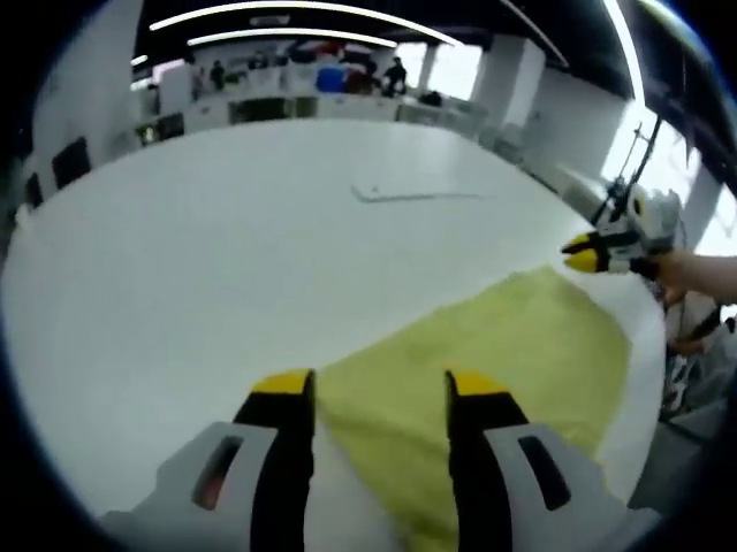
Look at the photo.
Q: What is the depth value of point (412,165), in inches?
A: 19.9
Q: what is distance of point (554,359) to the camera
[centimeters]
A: 19.4
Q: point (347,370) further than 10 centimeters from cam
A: yep
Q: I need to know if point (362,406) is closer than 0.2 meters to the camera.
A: yep
